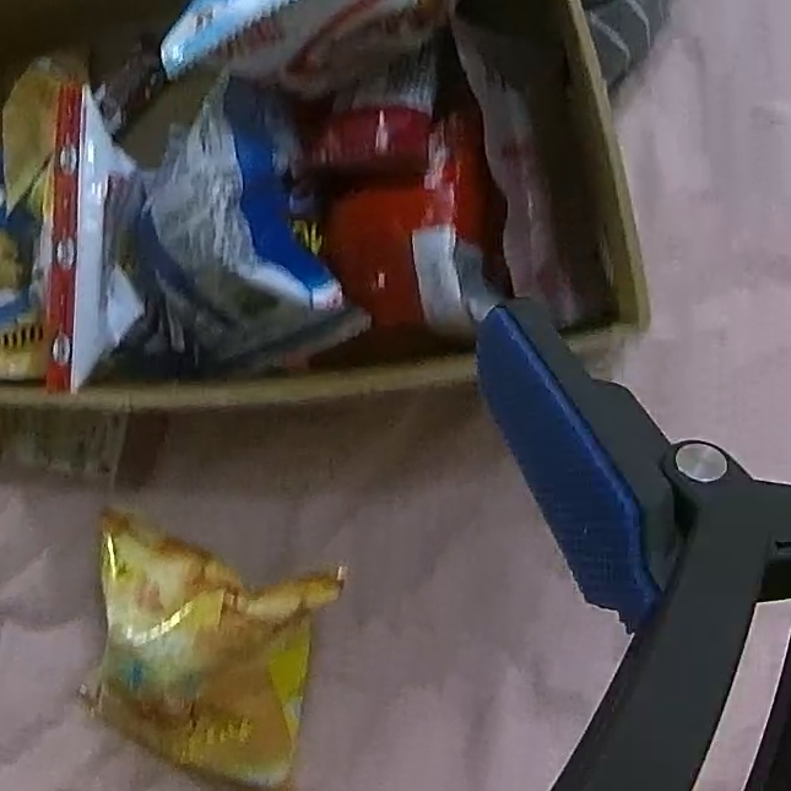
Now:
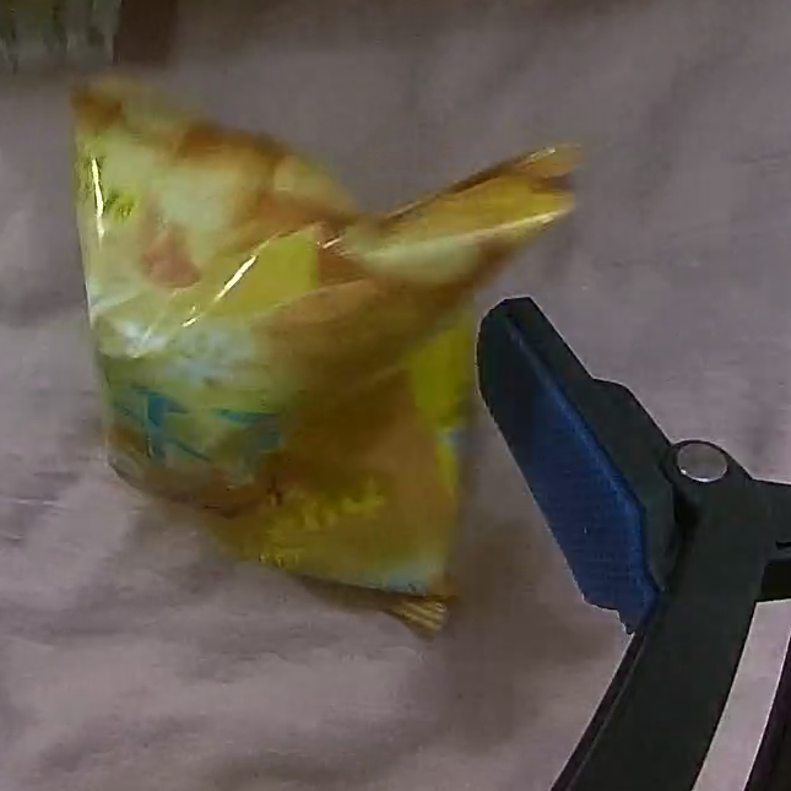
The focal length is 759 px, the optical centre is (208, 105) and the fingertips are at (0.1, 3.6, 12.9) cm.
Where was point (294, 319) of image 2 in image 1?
[209, 631]
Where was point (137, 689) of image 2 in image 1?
out of view
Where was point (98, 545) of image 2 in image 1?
[68, 763]
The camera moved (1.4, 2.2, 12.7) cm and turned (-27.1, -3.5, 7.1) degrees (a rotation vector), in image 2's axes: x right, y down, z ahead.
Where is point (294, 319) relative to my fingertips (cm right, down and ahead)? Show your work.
Same point in image 1: (209, 631)
Lens distortion: too large to triangulate
Depth by eye ≈ 9.6 cm
Right of the camera = (x - centre x) · depth / focal length = (294 - 208) · 9.6 / 759 = 1.1 cm
Down from the camera = (y - centre y) · depth / focal length = (319 - 105) · 9.6 / 759 = 2.7 cm
Offset = (right, down, depth) - fingertips = (1.1, 2.7, 9.6) - (0.1, 3.6, 12.9) = (1.0, -0.9, -3.3) cm
Between the fingers? maybe
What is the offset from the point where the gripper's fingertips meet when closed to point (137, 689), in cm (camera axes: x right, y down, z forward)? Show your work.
Same point in image 1: out of view, so can't triangulate
Depth by eye ≈ 14.1 cm
Right of the camera ≈ -1.7 cm
Down from the camera ≈ 14.0 cm
Offset = (right, down, depth) - fingertips = (-1.7, 14.0, 14.1) - (0.1, 3.6, 12.9) = (-1.8, 10.4, 1.2) cm
Between the fingers? no
